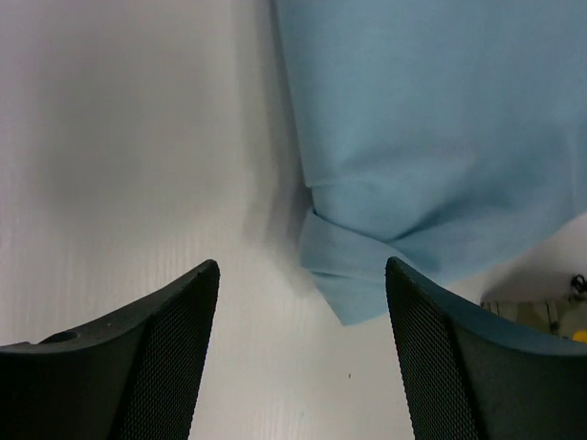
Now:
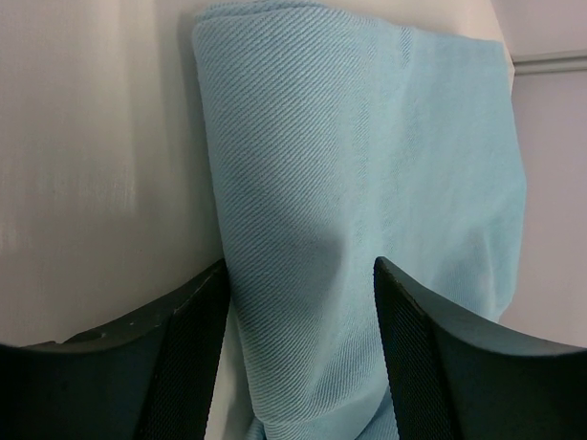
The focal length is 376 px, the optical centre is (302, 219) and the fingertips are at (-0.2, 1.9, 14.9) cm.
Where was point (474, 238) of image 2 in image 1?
[556, 136]
